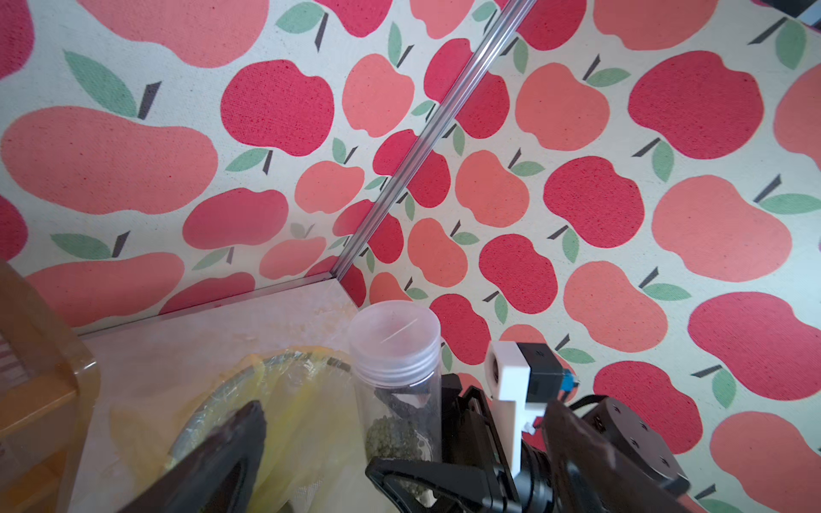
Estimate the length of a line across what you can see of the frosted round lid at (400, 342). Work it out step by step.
Actual span ≈ 5.6 cm
Opposite edges: (350, 350), (439, 337)
Span in the image = sqrt((439 - 350)^2 + (350 - 337)^2) = 90 px
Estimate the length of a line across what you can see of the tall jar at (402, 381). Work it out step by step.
Actual span ≈ 5.5 cm
Opposite edges: (354, 381), (440, 381)
Span in the image = 440 - 354 = 86 px
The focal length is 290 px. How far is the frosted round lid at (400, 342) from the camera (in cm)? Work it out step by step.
Depth = focal length * actual span / span in the image = 290 * 5.6 / 90 = 18.0 cm
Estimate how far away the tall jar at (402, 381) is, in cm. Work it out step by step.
Depth = focal length * actual span / span in the image = 290 * 5.5 / 86 = 18.5 cm
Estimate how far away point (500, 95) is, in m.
0.649
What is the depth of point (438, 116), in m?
0.707
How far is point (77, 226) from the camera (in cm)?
34.4
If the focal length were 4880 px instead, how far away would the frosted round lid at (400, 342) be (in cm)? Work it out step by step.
Depth = focal length * actual span / span in the image = 4880 * 5.6 / 90 = 303.6 cm
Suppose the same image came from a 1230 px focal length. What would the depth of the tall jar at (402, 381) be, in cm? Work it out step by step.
Depth = focal length * actual span / span in the image = 1230 * 5.5 / 86 = 78.7 cm
